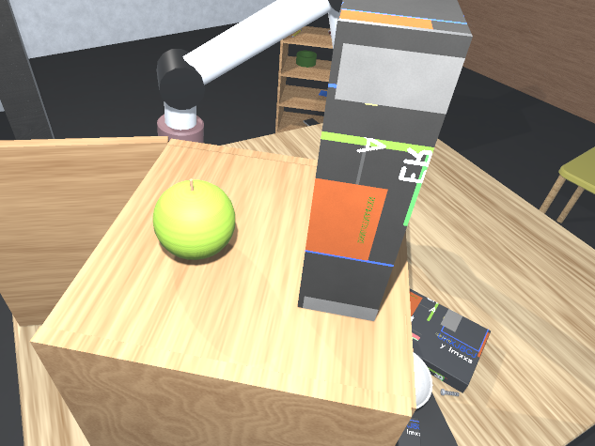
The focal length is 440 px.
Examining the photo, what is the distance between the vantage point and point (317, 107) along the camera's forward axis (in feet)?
7.545

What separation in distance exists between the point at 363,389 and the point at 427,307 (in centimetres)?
48.4

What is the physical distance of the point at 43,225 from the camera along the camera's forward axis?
55.4cm

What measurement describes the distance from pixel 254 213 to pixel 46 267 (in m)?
0.367

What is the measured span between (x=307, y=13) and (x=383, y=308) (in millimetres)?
439

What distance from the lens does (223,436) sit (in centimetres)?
35.8

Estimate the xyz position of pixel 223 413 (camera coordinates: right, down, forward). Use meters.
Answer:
(-0.056, 0.145, 0.330)

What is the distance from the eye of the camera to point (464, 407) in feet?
2.140

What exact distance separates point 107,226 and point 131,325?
29.5 centimetres

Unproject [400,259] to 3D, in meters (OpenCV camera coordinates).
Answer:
(0.092, 0.033, 0.395)

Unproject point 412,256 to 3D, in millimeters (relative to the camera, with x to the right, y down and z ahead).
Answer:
(226, 67, 875)

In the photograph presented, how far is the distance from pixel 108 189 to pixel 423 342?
1.696ft

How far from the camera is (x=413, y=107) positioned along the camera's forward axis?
0.224 metres

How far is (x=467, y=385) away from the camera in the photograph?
0.652 meters

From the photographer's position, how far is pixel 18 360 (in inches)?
25.12

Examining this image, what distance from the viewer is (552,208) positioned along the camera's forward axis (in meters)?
2.378

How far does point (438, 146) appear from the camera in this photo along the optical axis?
3.940 feet
